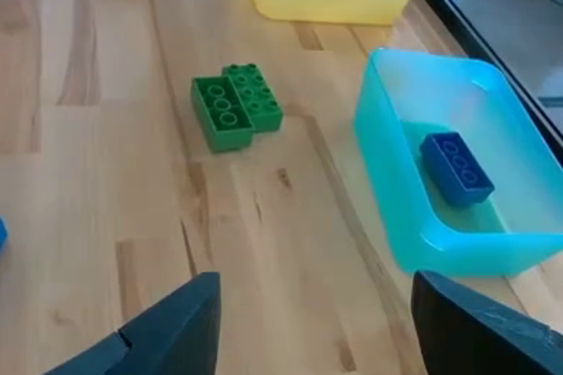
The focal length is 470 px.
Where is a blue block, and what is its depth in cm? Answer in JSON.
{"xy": [462, 181], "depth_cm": 37.3}
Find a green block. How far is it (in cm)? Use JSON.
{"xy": [226, 125], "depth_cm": 35.4}
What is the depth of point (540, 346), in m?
0.071
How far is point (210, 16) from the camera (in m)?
0.474
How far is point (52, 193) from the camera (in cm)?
31.1
